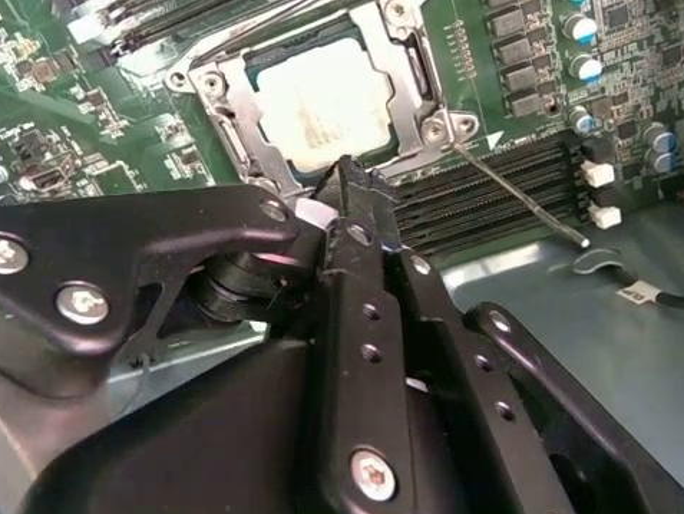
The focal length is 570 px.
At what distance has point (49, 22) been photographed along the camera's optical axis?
0.621 feet

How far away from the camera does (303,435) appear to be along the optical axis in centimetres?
7.0

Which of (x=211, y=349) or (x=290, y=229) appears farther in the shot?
(x=211, y=349)

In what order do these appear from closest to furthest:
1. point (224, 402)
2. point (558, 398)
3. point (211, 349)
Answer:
point (224, 402) < point (558, 398) < point (211, 349)

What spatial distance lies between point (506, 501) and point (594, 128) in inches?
7.25

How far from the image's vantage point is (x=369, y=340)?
85 mm

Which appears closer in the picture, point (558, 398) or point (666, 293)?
point (558, 398)

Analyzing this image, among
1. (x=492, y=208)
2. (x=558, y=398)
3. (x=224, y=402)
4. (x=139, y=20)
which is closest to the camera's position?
(x=224, y=402)

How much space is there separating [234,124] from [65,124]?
6.7cm

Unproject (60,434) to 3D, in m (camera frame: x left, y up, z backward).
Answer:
(0.032, -0.020, -0.064)

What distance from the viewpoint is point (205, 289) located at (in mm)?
105

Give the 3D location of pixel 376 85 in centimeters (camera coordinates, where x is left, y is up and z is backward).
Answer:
(-1.2, 6.1, -20.0)

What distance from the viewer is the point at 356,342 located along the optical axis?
0.08m

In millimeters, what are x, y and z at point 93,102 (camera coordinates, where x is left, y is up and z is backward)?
(93, 58, -206)

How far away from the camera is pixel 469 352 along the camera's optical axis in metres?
0.10

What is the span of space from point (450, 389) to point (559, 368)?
1.34 inches

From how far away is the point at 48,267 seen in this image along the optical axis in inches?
2.73

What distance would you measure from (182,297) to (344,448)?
53 millimetres

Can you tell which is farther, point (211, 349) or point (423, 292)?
point (211, 349)

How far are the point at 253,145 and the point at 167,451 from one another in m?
0.16

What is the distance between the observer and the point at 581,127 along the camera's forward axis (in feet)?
0.69

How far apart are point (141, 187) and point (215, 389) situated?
0.17 meters

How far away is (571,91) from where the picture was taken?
21.1 centimetres
